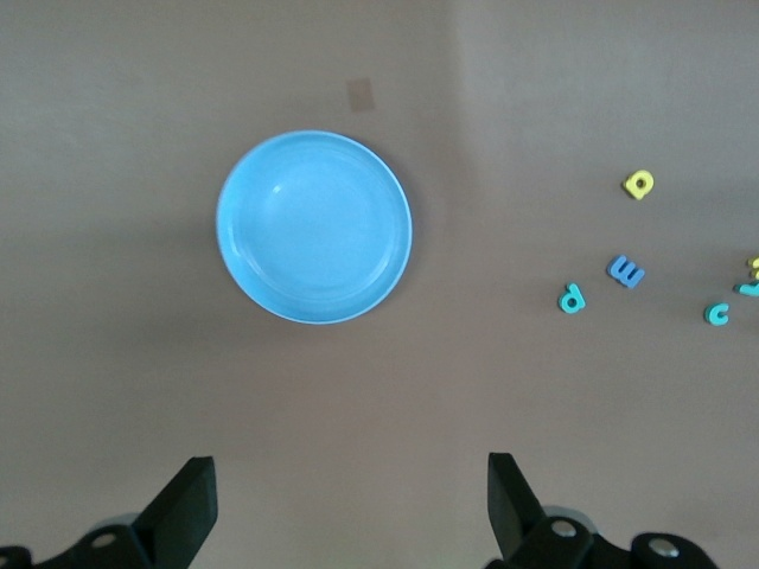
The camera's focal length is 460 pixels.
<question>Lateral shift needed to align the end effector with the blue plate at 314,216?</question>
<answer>It comes to 6.2cm left.</answer>
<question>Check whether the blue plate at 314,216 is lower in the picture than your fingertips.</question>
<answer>No.</answer>
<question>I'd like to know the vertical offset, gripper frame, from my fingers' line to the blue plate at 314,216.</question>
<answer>Go 11.1cm up.</answer>
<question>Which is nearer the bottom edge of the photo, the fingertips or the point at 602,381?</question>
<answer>The fingertips are nearer the bottom of the photo than the point at 602,381.</answer>
